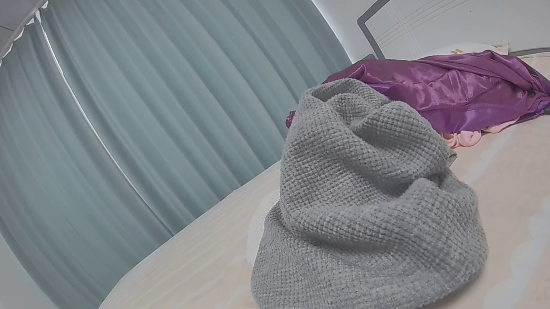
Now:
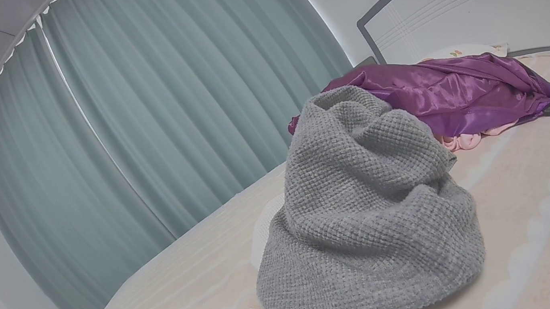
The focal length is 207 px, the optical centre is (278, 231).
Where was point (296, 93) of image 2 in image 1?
[296, 90]
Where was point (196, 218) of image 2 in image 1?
[194, 215]
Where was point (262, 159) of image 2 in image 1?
[261, 157]
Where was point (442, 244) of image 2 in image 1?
[444, 239]
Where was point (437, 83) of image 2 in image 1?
[437, 79]
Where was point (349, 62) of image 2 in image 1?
[349, 59]
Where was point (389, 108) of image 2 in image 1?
[388, 100]
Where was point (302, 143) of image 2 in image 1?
[299, 135]
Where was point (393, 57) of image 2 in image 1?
[393, 53]
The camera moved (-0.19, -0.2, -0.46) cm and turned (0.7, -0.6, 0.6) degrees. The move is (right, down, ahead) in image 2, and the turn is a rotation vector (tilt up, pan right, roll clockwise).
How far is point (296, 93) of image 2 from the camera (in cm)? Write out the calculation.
In image 1: (296, 90)
Lens distortion: too large to triangulate
Estimated depth ≈ 121.7 cm
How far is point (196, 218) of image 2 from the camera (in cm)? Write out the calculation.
In image 1: (194, 215)
Lens distortion: small
Corrected for the turn = (194, 215) rotated by (-0.7, 0.6, -0.6) degrees = (196, 218)
Shift in x = 196 - 196 = 0 px, too small to triangulate
Estimated depth ≈ 139.0 cm
